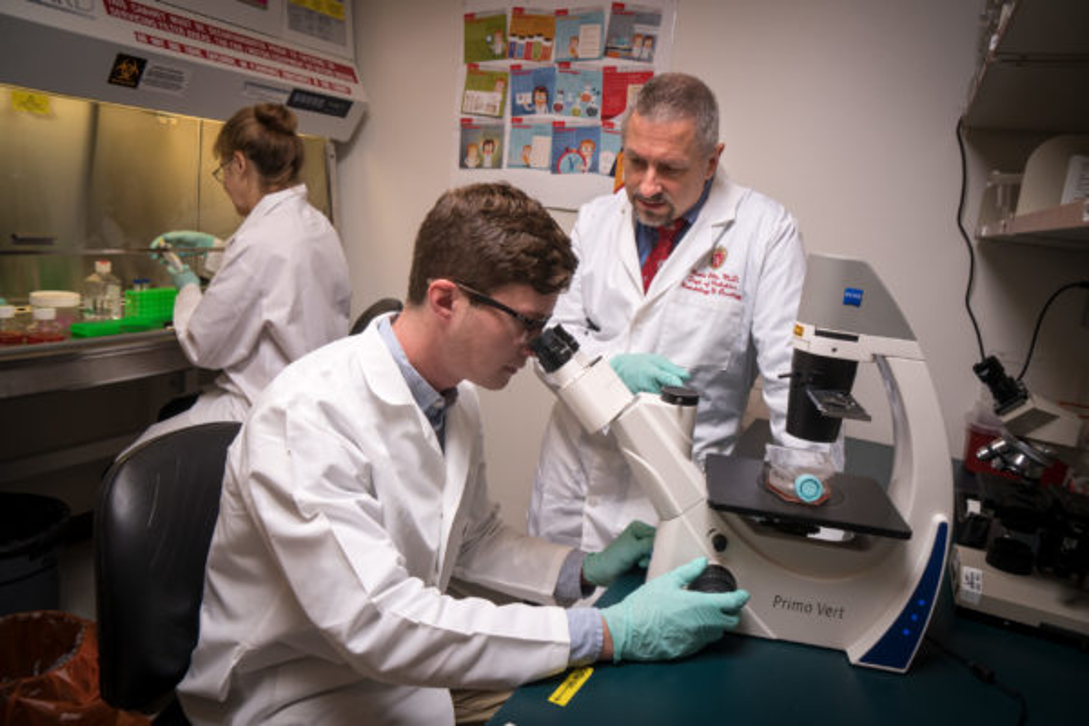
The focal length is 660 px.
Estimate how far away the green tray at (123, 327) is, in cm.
232.1
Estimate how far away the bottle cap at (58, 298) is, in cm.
224.4
